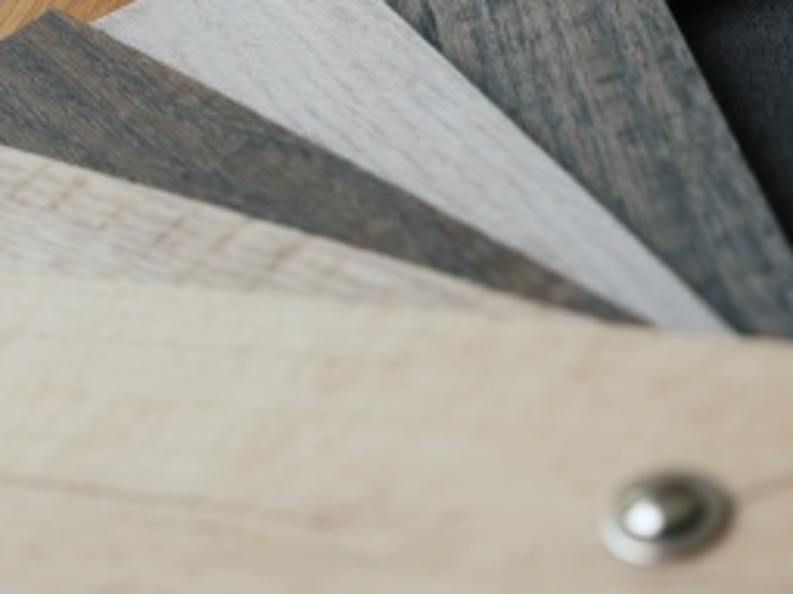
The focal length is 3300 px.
Input: How much length does the metal rivet located at (663,517) have (cm)?
Output: 2.1
Input: The metal rivet located at (663,517) or the dark grey plank sample located at (206,150), which one's closer?
Output: metal rivet
